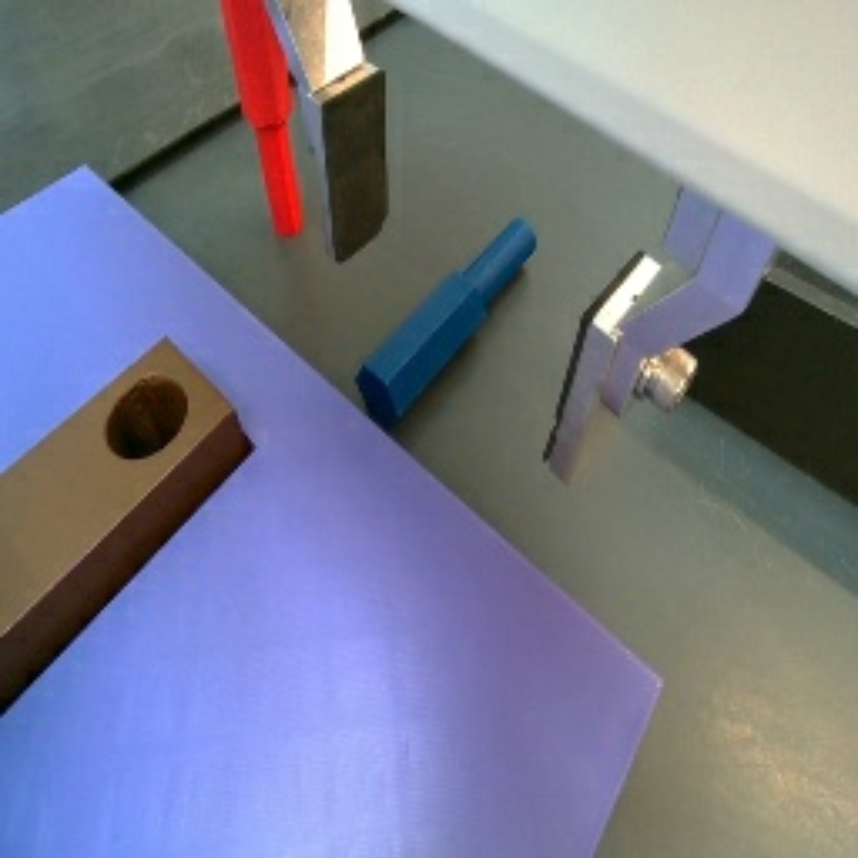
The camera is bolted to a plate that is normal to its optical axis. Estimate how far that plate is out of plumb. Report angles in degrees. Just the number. 51
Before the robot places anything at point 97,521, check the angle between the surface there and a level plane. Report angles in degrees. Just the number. 1
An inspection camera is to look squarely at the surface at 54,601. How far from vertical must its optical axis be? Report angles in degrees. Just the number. 86
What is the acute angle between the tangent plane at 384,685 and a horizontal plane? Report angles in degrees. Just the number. 0
